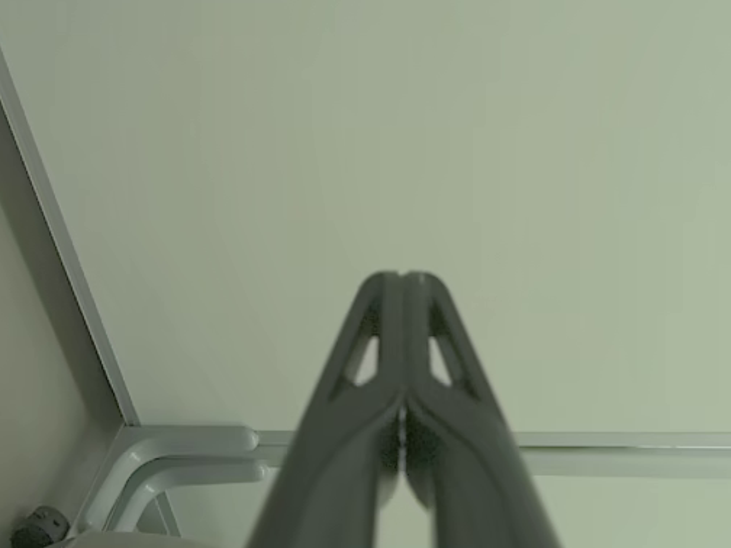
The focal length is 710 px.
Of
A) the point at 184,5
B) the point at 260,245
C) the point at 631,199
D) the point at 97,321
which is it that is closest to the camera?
the point at 184,5

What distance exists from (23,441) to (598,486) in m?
0.71

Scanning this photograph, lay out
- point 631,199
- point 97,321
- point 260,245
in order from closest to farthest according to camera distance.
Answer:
1. point 631,199
2. point 260,245
3. point 97,321

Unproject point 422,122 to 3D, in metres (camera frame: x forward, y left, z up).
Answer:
(0.668, -0.056, 0.145)

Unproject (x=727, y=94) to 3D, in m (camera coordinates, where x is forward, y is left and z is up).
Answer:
(0.616, -0.324, 0.160)

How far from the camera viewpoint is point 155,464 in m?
0.97

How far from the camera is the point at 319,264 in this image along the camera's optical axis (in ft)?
2.54

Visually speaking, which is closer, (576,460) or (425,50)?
(425,50)

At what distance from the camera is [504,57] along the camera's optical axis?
2.043 feet

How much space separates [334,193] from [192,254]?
180mm

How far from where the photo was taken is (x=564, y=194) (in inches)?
27.45

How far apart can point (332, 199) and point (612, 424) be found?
0.46 meters

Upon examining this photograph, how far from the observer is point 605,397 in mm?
850

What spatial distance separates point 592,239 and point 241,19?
0.41 meters

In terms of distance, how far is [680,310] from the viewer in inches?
30.04

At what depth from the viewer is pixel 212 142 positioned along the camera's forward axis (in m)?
0.70

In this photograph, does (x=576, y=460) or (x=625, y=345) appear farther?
(x=576, y=460)

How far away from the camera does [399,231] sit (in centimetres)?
74.2

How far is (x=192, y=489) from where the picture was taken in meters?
1.02

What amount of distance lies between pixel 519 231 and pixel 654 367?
0.25m

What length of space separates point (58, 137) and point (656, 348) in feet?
2.24

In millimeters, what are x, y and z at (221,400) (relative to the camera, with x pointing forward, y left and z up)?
(912, 182, -161)

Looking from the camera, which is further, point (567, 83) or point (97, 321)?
point (97, 321)
